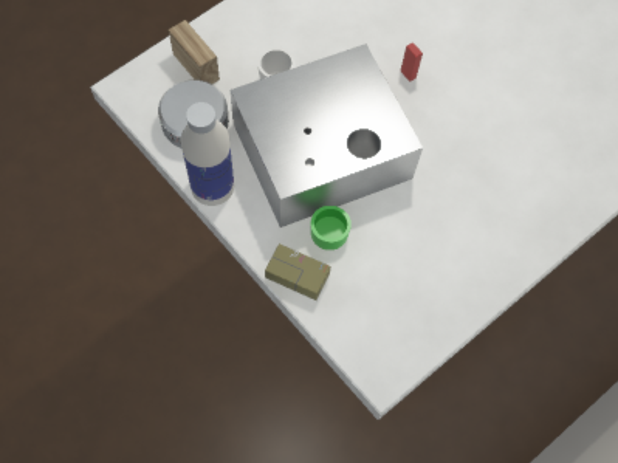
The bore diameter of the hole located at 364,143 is 4.1 centimeters.
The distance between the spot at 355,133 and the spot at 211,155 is 17.8 centimeters.
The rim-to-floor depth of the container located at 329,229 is 2.0 centimeters.
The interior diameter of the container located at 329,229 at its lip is 3.9 centimeters.
